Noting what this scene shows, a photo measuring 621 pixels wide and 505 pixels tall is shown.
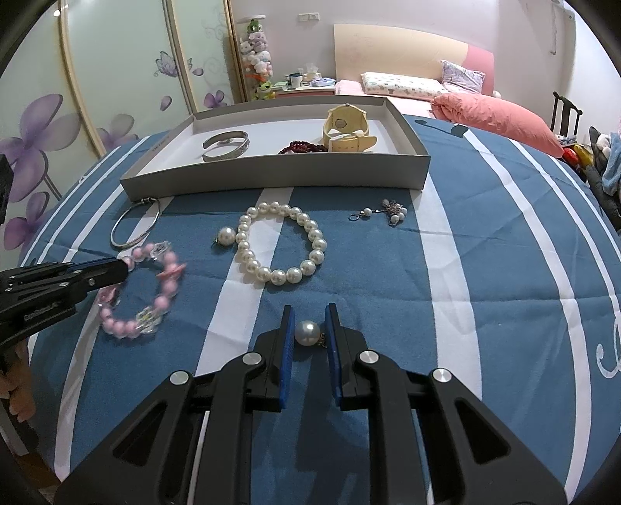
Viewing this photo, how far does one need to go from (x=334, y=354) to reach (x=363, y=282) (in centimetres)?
6.5

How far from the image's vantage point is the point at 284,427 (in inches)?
3.62

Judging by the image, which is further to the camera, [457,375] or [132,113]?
[132,113]

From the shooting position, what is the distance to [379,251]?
0.15m

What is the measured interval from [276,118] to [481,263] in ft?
1.09

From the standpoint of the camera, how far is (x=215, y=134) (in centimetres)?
32.4

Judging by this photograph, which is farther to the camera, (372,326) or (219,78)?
(219,78)

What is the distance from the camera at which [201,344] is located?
4.79 inches

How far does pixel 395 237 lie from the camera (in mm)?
161

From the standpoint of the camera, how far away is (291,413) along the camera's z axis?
0.10 metres

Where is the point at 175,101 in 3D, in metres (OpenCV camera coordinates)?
(-0.819, -0.918, 1.073)

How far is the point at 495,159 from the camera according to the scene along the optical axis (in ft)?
0.79

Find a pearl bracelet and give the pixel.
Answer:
(283, 245)

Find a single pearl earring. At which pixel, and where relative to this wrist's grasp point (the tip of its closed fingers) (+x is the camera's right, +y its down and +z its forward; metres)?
[307,332], offset (-0.002, 0.004, -0.014)

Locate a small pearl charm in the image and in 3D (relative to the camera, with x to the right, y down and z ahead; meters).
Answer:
(388,212), at (0.061, -0.031, 0.177)

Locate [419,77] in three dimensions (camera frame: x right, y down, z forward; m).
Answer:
(0.927, -1.478, 1.469)

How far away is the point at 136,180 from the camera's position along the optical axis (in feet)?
0.66

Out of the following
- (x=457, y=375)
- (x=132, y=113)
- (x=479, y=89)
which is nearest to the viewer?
(x=457, y=375)

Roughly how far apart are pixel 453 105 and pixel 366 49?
3.640ft

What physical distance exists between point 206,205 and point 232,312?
0.379 feet
